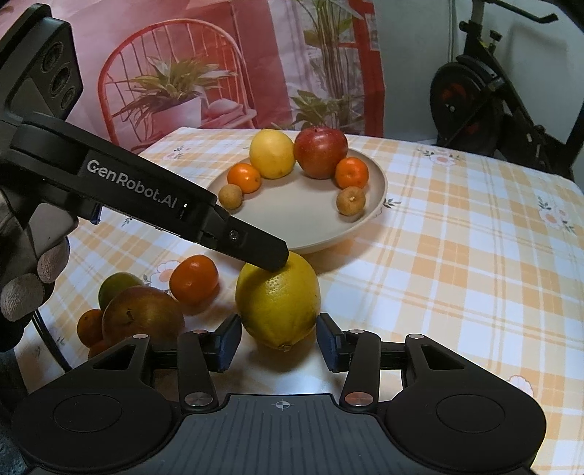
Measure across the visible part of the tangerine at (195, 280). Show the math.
Real size ≈ 3.6 cm
Edges: (179, 264), (210, 295)
Apparent size = √((210 − 179)² + (295 − 264)²) = 44 px
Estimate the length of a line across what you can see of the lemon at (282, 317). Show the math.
Real size ≈ 3.9 cm
Edges: (270, 272), (291, 346)
Apparent size = √((291 − 270)² + (346 − 272)²) = 77 px
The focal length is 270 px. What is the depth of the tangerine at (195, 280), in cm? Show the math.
Distance from the camera = focal length × real size ÷ apparent size = 270 × 3.6 ÷ 44 = 22.1 cm
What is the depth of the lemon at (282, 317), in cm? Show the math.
Distance from the camera = focal length × real size ÷ apparent size = 270 × 3.9 ÷ 77 = 13.7 cm
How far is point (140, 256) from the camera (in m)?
0.284
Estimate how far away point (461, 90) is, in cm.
82.5
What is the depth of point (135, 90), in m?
0.538
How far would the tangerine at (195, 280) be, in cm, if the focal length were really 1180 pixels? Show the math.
Distance from the camera = focal length × real size ÷ apparent size = 1180 × 3.6 ÷ 44 = 96.5 cm
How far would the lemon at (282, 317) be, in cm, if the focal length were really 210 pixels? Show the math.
Distance from the camera = focal length × real size ÷ apparent size = 210 × 3.9 ÷ 77 = 10.6 cm
